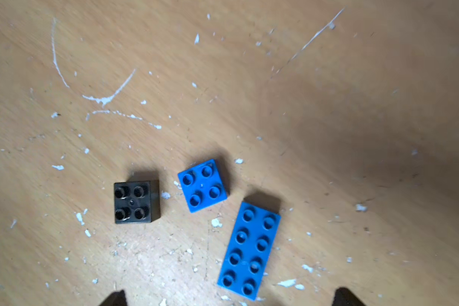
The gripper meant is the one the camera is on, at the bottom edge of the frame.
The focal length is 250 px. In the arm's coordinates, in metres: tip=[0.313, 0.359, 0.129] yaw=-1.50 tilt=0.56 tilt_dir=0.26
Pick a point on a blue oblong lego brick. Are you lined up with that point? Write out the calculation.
Blue oblong lego brick: pixel (250, 245)
Where the gripper would land: (239, 243)
Error right in the image ≈ 0.008 m
Error up in the image ≈ -0.002 m
Image right, in the arm's axes = (cos(yaw), sin(yaw)) = (cos(-1.50), sin(-1.50)) = (0.071, -0.997)
Image up, in the arm's axes = (-sin(yaw), cos(yaw)) = (0.997, 0.071)
Move = error right · image right + error up · image up = 0.008 · (0.071, -0.997) + (-0.002) · (0.997, 0.071) = (-0.001, -0.008) m
New position = tip + move = (0.313, 0.359) + (-0.001, -0.008) = (0.312, 0.351) m
Distance to move = √((-0.001)² + (-0.008)²) = 0.008 m
Lined up (within 0.02 m)? 0.008 < 0.02, so yes
